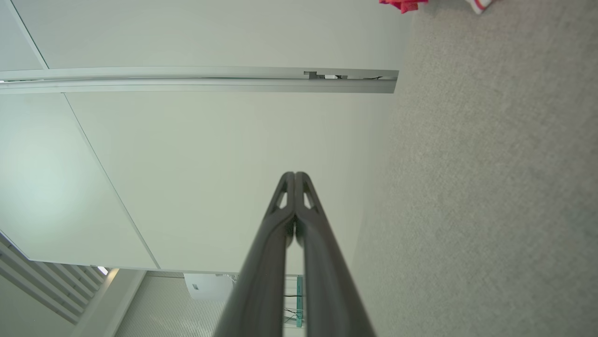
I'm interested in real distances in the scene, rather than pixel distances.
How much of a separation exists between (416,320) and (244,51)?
662 millimetres

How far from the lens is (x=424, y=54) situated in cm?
26.5

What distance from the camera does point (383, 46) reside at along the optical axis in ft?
1.937

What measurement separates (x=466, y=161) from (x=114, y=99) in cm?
89.2

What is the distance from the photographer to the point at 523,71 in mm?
137

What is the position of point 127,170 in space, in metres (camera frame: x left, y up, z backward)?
(0.647, -0.021, -0.854)

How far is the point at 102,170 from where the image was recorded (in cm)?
84.4

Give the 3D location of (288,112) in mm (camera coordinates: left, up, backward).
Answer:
(28, 162, -707)

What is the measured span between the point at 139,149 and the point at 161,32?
0.412 m

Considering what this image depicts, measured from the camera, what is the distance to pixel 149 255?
115.6 cm

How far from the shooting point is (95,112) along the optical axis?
717 mm

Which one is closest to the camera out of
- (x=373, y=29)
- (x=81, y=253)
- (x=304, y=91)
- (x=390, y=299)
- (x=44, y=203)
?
(x=390, y=299)

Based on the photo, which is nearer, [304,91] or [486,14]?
[486,14]

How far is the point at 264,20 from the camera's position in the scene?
0.566 meters

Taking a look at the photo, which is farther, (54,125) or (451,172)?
(54,125)

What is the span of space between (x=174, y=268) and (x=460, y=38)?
4.803ft

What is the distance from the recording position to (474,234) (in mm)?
174

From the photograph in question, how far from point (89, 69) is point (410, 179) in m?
0.870

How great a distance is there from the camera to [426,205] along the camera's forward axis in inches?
9.56

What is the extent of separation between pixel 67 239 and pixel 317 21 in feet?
4.906

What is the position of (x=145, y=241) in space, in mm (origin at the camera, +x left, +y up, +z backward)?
(757, -378, -1112)

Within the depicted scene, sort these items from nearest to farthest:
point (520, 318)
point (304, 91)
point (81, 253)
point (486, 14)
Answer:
1. point (520, 318)
2. point (486, 14)
3. point (304, 91)
4. point (81, 253)

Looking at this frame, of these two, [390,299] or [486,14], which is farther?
[390,299]
